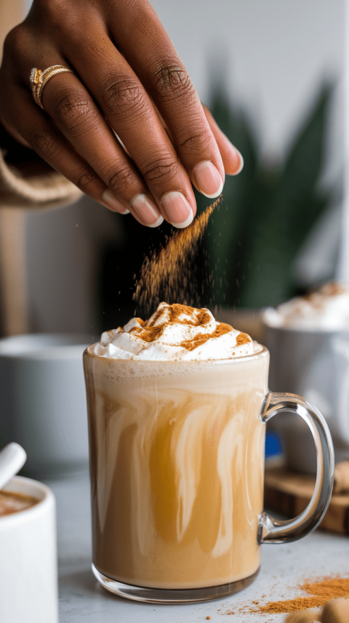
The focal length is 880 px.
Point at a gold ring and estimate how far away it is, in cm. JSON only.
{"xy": [44, 80], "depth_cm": 41.4}
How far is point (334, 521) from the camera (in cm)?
44.6
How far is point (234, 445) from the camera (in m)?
0.371
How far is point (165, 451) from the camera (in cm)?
36.4
